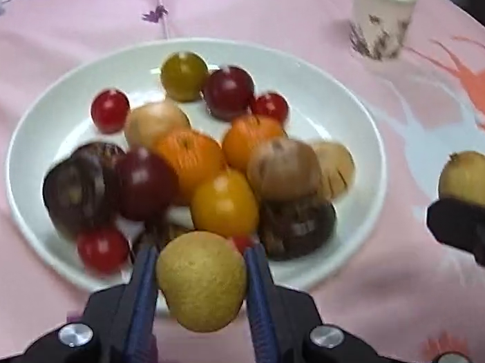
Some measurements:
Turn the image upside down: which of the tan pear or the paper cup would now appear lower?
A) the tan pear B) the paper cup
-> B
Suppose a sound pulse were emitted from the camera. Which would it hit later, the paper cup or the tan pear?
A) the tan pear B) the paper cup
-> B
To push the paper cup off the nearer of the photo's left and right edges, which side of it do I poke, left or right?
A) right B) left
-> B
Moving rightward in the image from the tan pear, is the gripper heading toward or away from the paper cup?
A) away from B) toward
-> B
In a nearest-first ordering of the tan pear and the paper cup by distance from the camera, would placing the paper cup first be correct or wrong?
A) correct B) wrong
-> B
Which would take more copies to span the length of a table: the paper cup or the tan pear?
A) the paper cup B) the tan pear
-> B
